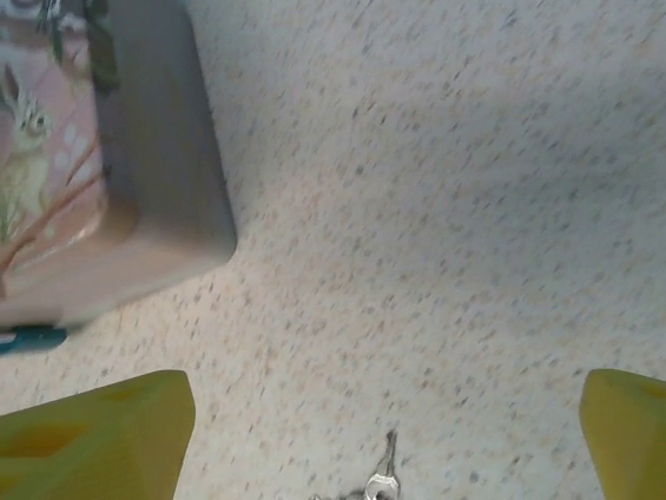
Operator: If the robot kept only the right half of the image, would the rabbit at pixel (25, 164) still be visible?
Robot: no
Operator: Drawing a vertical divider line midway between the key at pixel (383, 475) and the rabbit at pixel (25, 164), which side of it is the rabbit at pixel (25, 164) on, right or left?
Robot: left
